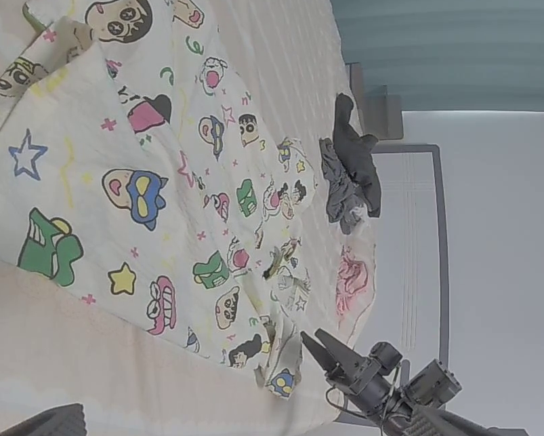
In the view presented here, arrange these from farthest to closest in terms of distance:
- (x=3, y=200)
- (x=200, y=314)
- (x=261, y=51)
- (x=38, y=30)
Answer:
(x=261, y=51) > (x=200, y=314) > (x=38, y=30) > (x=3, y=200)

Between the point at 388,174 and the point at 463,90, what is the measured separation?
702mm

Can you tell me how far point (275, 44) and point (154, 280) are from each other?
498mm

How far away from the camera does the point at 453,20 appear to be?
1497 millimetres

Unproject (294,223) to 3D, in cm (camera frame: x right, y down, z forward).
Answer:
(3.8, 0.9, 59.7)

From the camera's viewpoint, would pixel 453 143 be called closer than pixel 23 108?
No

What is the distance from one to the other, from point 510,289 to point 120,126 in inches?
73.14

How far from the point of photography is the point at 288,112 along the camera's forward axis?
647mm

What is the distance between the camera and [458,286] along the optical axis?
5.153 feet

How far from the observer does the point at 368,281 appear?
1195 millimetres

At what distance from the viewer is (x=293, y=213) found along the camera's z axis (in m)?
0.587

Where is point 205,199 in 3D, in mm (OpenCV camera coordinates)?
(-59, -17, 308)

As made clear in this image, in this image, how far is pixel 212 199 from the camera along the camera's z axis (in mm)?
354

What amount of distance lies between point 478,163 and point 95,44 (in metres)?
2.100

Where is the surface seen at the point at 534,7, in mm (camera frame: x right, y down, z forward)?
(1240, -997, 1299)

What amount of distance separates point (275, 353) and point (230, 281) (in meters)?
0.188

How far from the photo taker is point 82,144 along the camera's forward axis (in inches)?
6.68

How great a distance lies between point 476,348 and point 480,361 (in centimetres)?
5.9

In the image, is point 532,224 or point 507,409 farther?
point 532,224

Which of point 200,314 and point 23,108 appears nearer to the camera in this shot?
point 23,108

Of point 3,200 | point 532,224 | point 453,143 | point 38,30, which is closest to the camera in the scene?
point 3,200

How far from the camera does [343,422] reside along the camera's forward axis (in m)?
1.418

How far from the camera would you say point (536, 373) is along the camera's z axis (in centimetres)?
131.9
